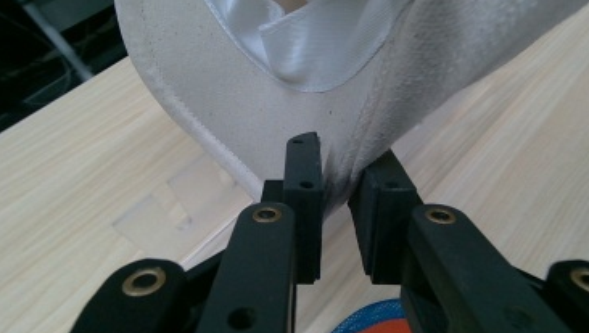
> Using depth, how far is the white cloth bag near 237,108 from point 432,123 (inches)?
6.6 in.
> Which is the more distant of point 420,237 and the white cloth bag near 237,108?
The white cloth bag near 237,108.
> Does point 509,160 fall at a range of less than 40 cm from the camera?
Yep.
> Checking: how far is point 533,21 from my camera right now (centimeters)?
7.6 cm.
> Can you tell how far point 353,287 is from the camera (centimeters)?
21.2 cm.
